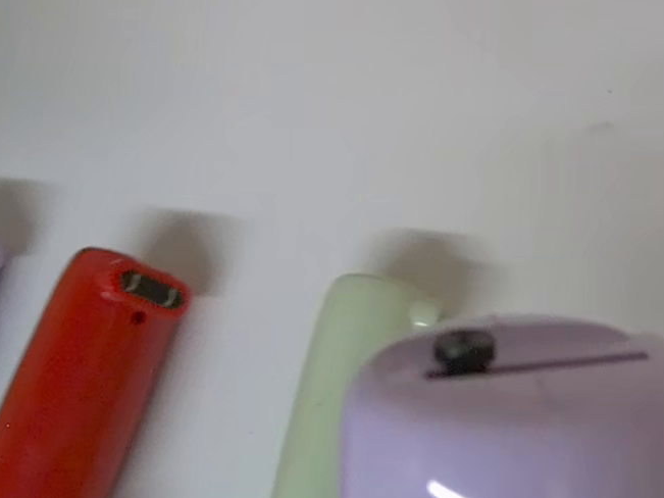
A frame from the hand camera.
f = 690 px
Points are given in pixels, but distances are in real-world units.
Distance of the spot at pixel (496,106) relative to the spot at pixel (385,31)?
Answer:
61mm
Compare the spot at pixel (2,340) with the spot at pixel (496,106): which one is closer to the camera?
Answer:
The spot at pixel (496,106)
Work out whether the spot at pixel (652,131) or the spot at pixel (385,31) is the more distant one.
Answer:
The spot at pixel (385,31)
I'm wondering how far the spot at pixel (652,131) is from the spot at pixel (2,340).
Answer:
257mm
